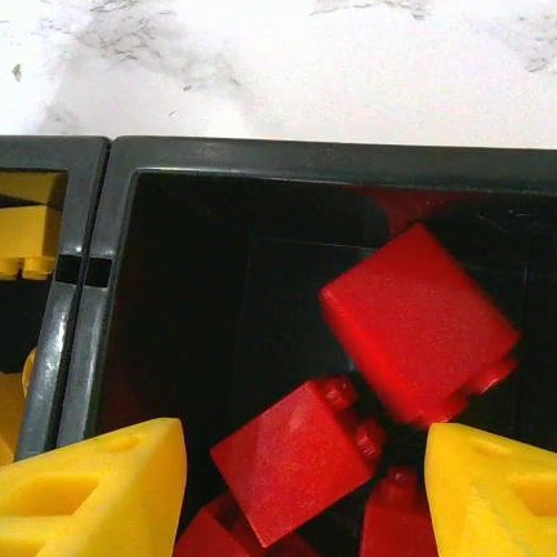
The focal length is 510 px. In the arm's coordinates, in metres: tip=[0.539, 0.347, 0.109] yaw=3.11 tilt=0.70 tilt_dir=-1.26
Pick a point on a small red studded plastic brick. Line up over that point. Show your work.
Small red studded plastic brick: pixel (396, 521)
Where the gripper would land: (359, 419)
Gap right in the image ≈ 0.010 m
Gap up in the image ≈ -0.027 m
Image right, in the arm's axes = (cos(yaw), sin(yaw)) = (cos(3.11), sin(3.11)) = (-1.000, 0.032)
Image up, in the arm's axes = (-sin(yaw), cos(yaw)) = (-0.032, -1.000)
Move = gap right * image right + gap up * image up = 0.010 * (-1.000, 0.032) + (-0.027) * (-0.032, -1.000) = (-0.009, 0.027) m
Target = tip + move = (0.539, 0.347) + (-0.009, 0.027) = (0.530, 0.374) m
Length of the move = sqrt((-0.009)^2 + 0.027^2) = 0.028 m
Lined up to begin with (within 0.02 m)? 0.028 >= 0.02, so no
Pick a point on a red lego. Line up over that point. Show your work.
Red lego: pixel (424, 334)
Where the gripper would land: (359, 419)
Gap right in the image ≈ 0.020 m
Gap up in the image ≈ 0.023 m
Image right, in the arm's axes = (cos(yaw), sin(yaw)) = (cos(3.11), sin(3.11)) = (-1.000, 0.032)
Image up, in the arm's axes = (-sin(yaw), cos(yaw)) = (-0.032, -1.000)
Move = gap right * image right + gap up * image up = 0.020 * (-1.000, 0.032) + 0.023 * (-0.032, -1.000) = (-0.021, -0.022) m
Target = tip + move = (0.539, 0.347) + (-0.021, -0.022) = (0.518, 0.325) m
Length of the move = sqrt((-0.021)^2 + (-0.022)^2) = 0.030 m
Lined up to begin with (within 0.02 m)? 0.030 >= 0.02, so no
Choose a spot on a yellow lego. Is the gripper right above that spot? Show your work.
Yellow lego: pixel (12, 240)
Where the gripper would land: (359, 419)
Gap right in the image ≈ -0.127 m
Gap up in the image ≈ 0.059 m
Image right, in the arm's axes = (cos(yaw), sin(yaw)) = (cos(3.11), sin(3.11)) = (-1.000, 0.032)
Image up, in the arm's axes = (-sin(yaw), cos(yaw)) = (-0.032, -1.000)
Move = gap right * image right + gap up * image up = -0.127 * (-1.000, 0.032) + 0.059 * (-0.032, -1.000) = (0.125, -0.063) m
Target = tip + move = (0.539, 0.347) + (0.125, -0.063) = (0.664, 0.284) m
Length of the move = sqrt(0.125^2 + (-0.063)^2) = 0.140 m
Lined up (within 0.02 m)? 0.140 >= 0.02, so no
